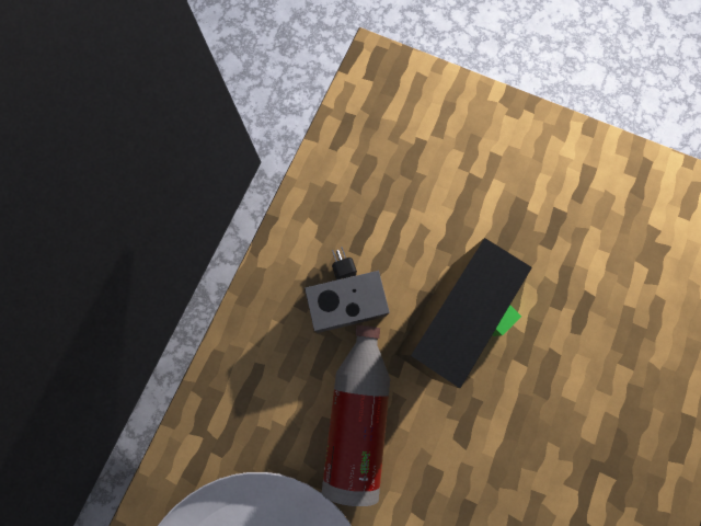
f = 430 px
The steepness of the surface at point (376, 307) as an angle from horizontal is 0°.
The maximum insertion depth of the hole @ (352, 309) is 2.0 cm.
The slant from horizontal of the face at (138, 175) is 90°.
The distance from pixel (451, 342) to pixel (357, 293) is 13.9 cm.
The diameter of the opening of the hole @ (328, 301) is 2.7 cm.
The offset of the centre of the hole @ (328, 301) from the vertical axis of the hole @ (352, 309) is 3.1 cm.
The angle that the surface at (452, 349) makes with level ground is 0°.
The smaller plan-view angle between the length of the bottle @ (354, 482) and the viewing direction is 5°.
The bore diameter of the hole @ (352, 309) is 1.7 cm.
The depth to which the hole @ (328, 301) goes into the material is 2.8 cm.
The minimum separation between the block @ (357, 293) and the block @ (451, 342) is 3.7 cm.
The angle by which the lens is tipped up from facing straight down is 11°.
